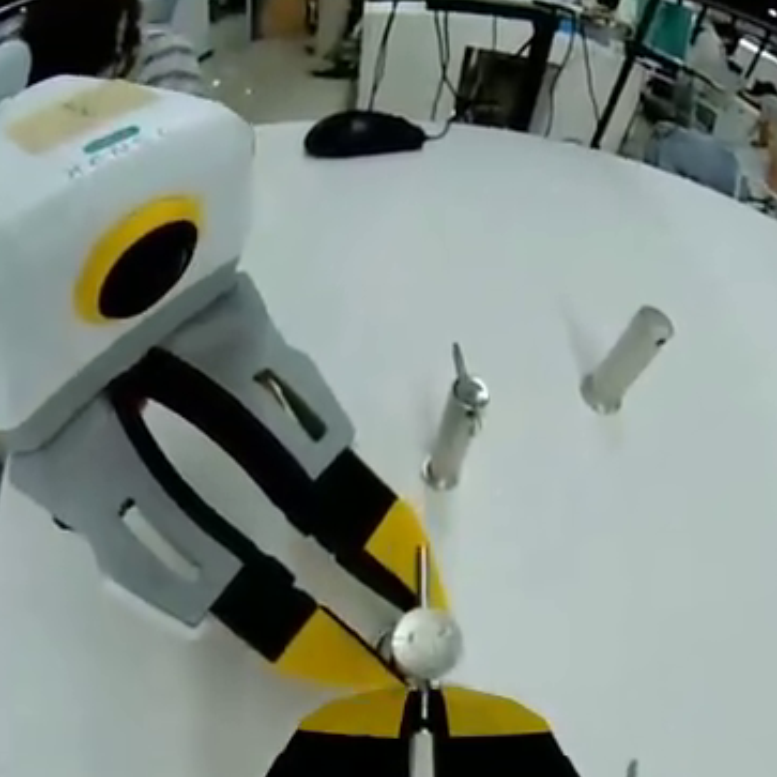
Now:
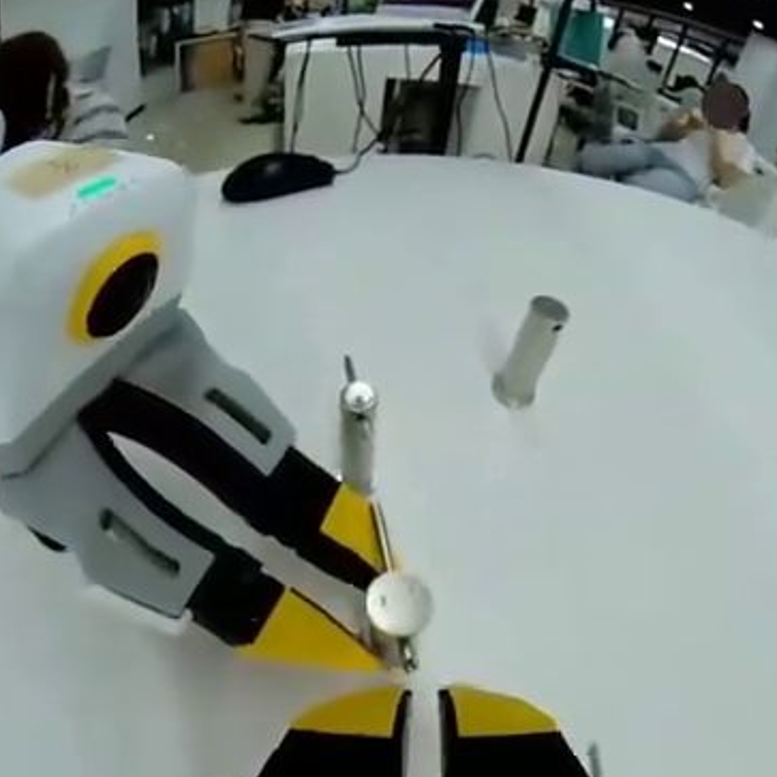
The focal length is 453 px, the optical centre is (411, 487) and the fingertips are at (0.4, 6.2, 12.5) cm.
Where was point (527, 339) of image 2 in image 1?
[626, 347]
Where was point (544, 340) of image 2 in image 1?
[644, 351]
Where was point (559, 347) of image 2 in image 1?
[656, 360]
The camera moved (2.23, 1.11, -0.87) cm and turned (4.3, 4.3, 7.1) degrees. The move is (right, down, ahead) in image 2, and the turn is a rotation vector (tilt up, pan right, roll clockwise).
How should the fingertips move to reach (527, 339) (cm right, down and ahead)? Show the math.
In image 1: (626, 347)
Lens distortion: too large to triangulate
Estimated depth: about 21.2 cm
Right of the camera: about 5.8 cm
Down from the camera: about -7.4 cm
From the fingertips = (right, down, depth) - fingertips = (5.8, -7.4, 21.2) - (0.4, 6.2, 12.5) = (5.4, -13.6, 8.7) cm
Between the fingers? no
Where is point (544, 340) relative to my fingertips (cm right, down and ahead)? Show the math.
In image 1: (644, 351)
Lens distortion: too large to triangulate
Estimated depth: about 20.6 cm
Right of the camera: about 6.5 cm
Down from the camera: about -7.2 cm
From the fingertips = (right, down, depth) - fingertips = (6.5, -7.2, 20.6) - (0.4, 6.2, 12.5) = (6.1, -13.4, 8.1) cm
Between the fingers? no
